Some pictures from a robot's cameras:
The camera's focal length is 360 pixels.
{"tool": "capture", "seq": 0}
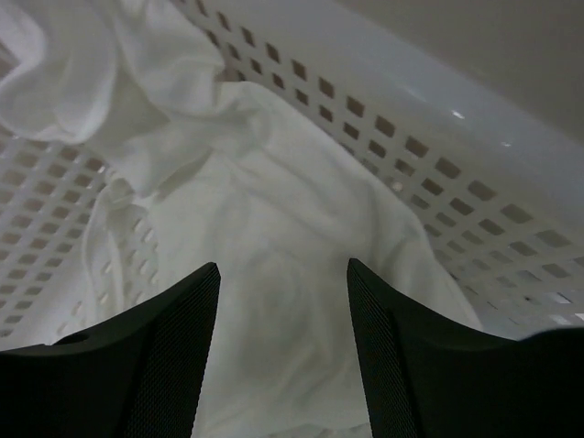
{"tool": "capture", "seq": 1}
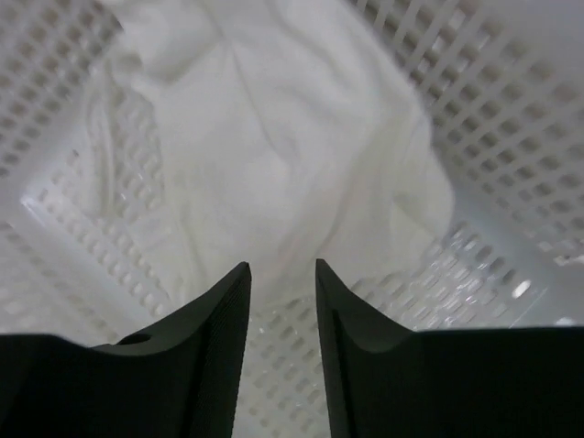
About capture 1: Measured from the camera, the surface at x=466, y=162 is 179 mm away.
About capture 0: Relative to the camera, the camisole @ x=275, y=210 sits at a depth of 187 mm.
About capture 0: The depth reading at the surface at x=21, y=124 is 143 mm.
